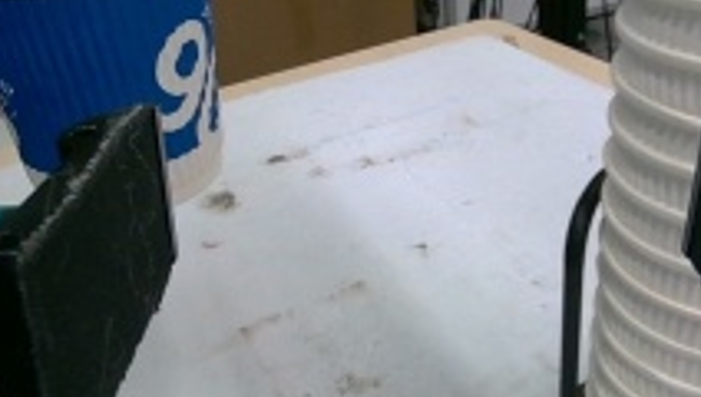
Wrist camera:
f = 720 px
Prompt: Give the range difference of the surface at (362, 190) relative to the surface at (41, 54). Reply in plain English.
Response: The surface at (362, 190) sits 32.7 centimetres further back.

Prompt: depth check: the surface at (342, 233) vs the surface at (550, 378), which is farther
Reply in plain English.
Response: That's the surface at (342, 233).

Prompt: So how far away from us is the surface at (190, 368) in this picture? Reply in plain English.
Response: Looks like 36.9 centimetres.

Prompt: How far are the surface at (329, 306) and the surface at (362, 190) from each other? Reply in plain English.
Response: Approximately 12.5 centimetres.

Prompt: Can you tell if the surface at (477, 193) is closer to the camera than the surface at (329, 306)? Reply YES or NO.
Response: NO

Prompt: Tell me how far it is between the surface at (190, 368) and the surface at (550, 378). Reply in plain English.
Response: They're about 17.9 centimetres apart.

